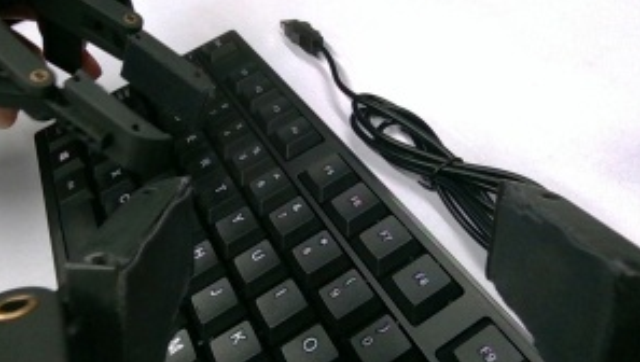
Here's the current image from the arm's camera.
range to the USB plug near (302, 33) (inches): 10.7
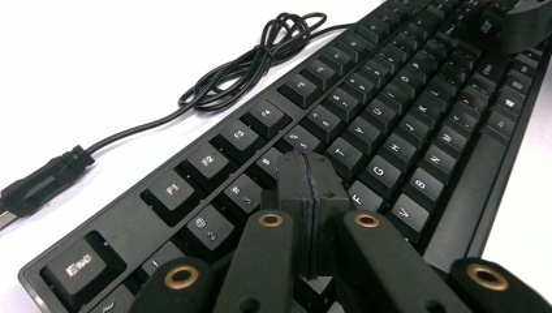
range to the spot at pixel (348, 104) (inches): 5.9
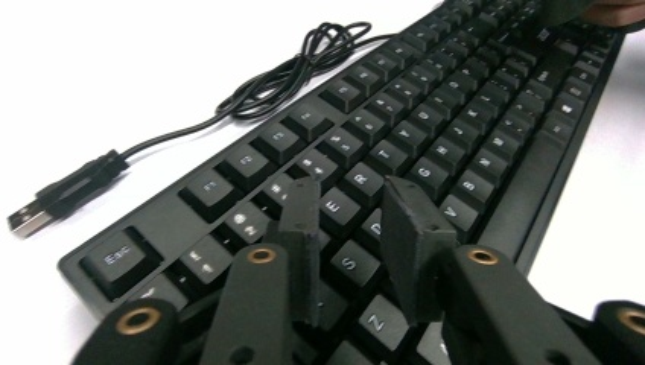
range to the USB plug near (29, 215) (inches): 5.0
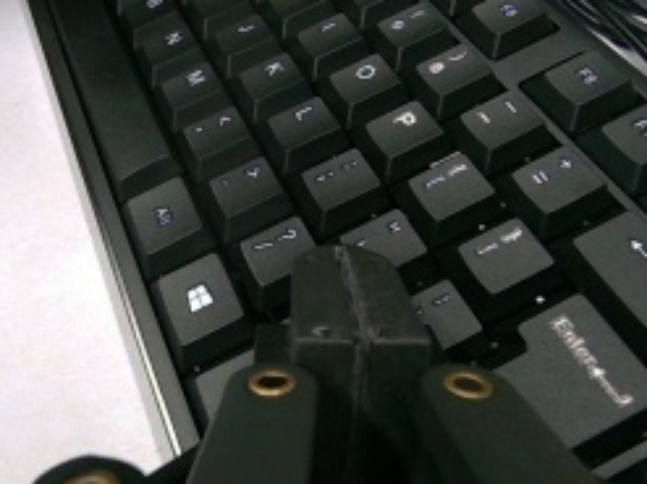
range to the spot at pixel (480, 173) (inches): 5.0
